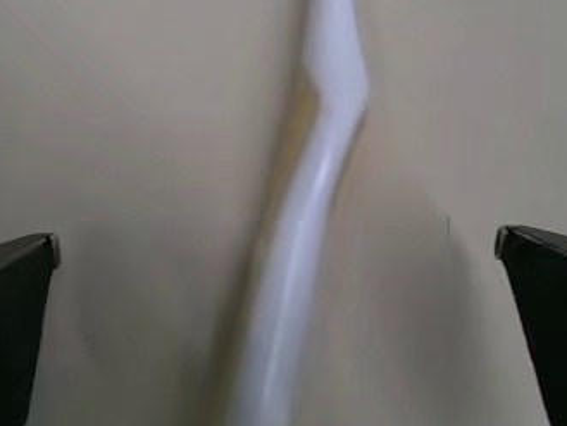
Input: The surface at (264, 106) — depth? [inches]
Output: approximately 4.5 inches
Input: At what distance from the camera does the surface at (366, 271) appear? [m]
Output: approximately 0.112 metres
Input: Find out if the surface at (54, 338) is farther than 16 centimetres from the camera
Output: no
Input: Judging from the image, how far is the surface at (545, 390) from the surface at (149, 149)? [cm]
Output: approximately 6.9 centimetres
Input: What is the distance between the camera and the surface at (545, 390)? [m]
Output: approximately 0.090 metres
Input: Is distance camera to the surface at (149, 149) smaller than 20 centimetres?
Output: yes
